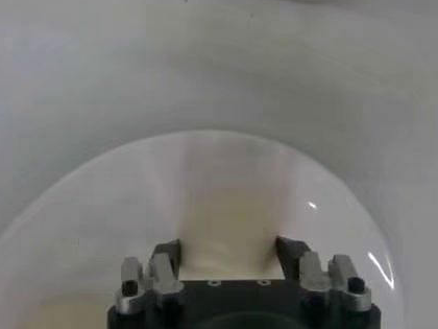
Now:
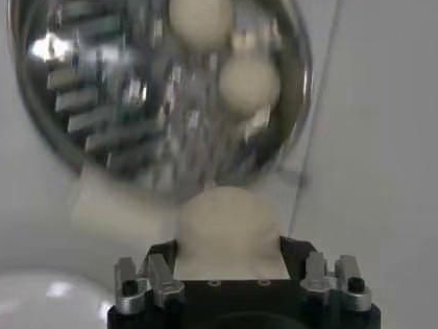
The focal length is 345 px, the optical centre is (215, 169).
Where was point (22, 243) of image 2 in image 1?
[141, 123]
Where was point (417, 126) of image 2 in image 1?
out of view
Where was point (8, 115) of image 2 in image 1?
out of view
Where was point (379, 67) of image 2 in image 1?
out of view
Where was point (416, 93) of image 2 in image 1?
out of view
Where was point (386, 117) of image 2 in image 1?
out of view
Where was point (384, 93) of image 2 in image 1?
out of view
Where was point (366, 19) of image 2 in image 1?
out of view
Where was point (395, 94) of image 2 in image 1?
out of view
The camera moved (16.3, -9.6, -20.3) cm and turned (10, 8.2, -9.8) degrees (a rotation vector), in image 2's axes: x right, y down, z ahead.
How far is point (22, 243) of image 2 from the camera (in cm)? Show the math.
Same point in image 1: (141, 123)
Lens distortion: small
With the camera's turn undone = (141, 123) rotated by (-10, -8.2, 9.8) degrees = (93, 166)
Disparity in y = 166 − 243 = -77 px
Pixels from centre = 166 − 169 = -3 px
Depth = (focal length × move down − pixels from centre × move ahead) ÷ disparity = (345 × (-9.6) − (-3) × (-20.3)) ÷ (-77) = (-3312 − 60.9) ÷ (-77) = -3372.9 ÷ (-77) = 43.8 cm
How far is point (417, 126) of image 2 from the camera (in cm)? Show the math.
Same point in image 1: out of view, so can't triangulate
Estimated depth ≈ 53.3 cm
